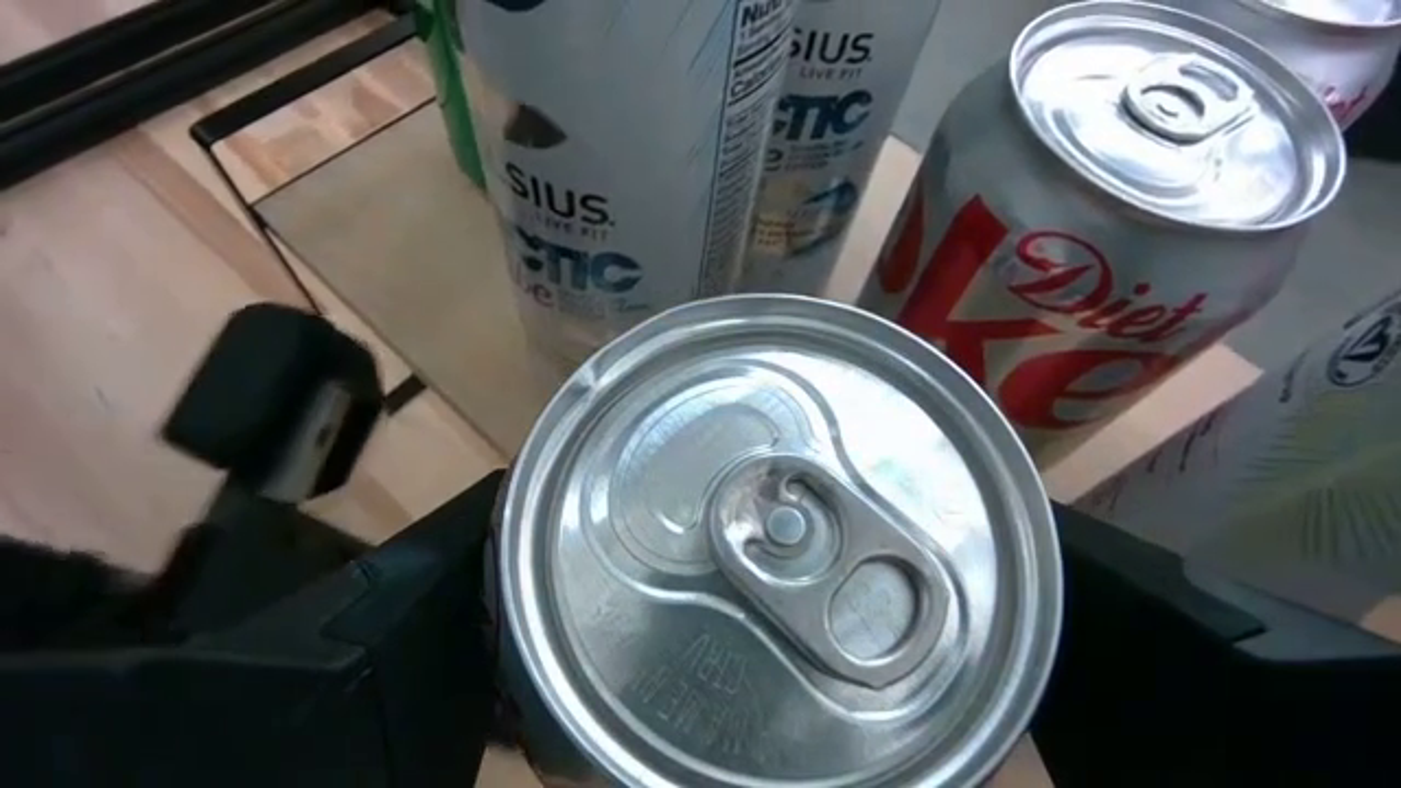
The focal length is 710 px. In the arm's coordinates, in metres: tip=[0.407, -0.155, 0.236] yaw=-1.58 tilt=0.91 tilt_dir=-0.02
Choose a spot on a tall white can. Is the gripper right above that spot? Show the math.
Tall white can: pixel (635, 152)
Where the gripper would land: (764, 508)
Error right in the picture ~ -0.020 m
Error up in the picture ~ 0.046 m
Picture right, in the arm's axes = (cos(yaw), sin(yaw)) = (cos(-1.58), sin(-1.58)) = (-0.009, -1.000)
Picture up, in the arm's axes = (-sin(yaw), cos(yaw)) = (1.000, -0.009)
Move = error right * picture right + error up * picture up = -0.020 * (-0.009, -1.000) + 0.046 * (1.000, -0.009) = (0.046, 0.020) m
New position = tip + move = (0.407, -0.155) + (0.046, 0.020) = (0.453, -0.135) m
Length of the move = sqrt(0.046**2 + 0.020**2) = 0.050 m
Lined up (within 0.02 m)? 0.050 >= 0.02, so no
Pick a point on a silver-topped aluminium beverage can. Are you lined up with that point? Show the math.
Silver-topped aluminium beverage can: pixel (780, 537)
Where the gripper would land: (764, 508)
Error right in the picture ~ -0.003 m
Error up in the picture ~ -0.017 m
Picture right, in the arm's axes = (cos(yaw), sin(yaw)) = (cos(-1.58), sin(-1.58)) = (-0.009, -1.000)
Picture up, in the arm's axes = (-sin(yaw), cos(yaw)) = (1.000, -0.009)
Move = error right * picture right + error up * picture up = -0.003 * (-0.009, -1.000) + (-0.017) * (1.000, -0.009) = (-0.017, 0.003) m
New position = tip + move = (0.407, -0.155) + (-0.017, 0.003) = (0.390, -0.152) m
Length of the move = sqrt((-0.017)**2 + 0.003**2) = 0.017 m
Lined up (within 0.02 m)? 0.017 < 0.02, so yes
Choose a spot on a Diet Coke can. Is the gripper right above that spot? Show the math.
Diet Coke can: pixel (1117, 198)
Where the gripper would land: (764, 508)
Error right in the picture ~ 0.051 m
Error up in the picture ~ 0.037 m
Picture right, in the arm's axes = (cos(yaw), sin(yaw)) = (cos(-1.58), sin(-1.58)) = (-0.009, -1.000)
Picture up, in the arm's axes = (-sin(yaw), cos(yaw)) = (1.000, -0.009)
Move = error right * picture right + error up * picture up = 0.051 * (-0.009, -1.000) + 0.037 * (1.000, -0.009) = (0.037, -0.051) m
New position = tip + move = (0.407, -0.155) + (0.037, -0.051) = (0.444, -0.206) m
Length of the move = sqrt(0.037**2 + (-0.051)**2) = 0.063 m
Lined up (within 0.02 m)? 0.063 >= 0.02, so no
